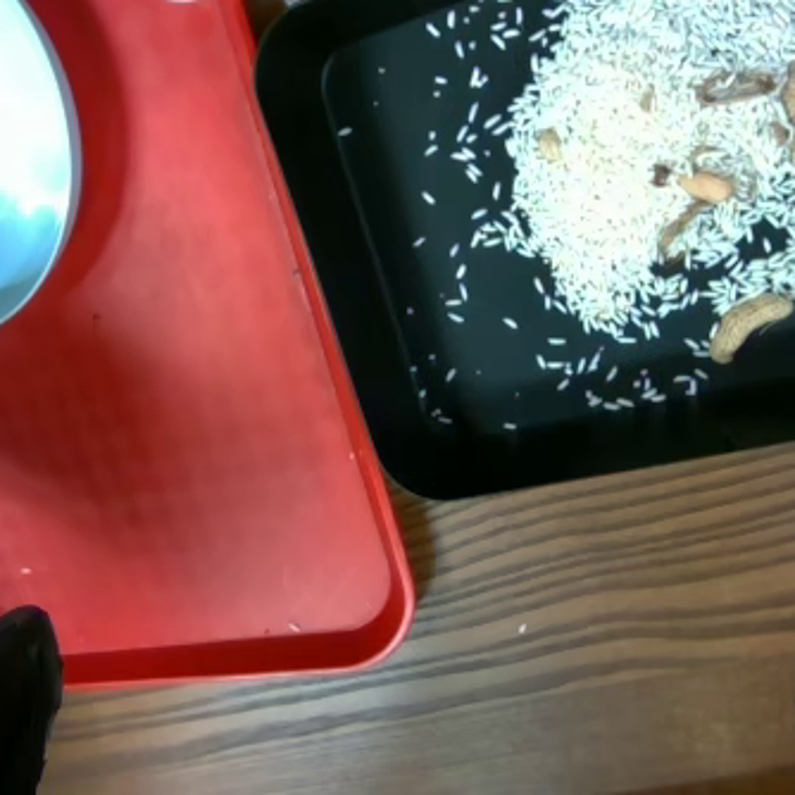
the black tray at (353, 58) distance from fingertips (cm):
25
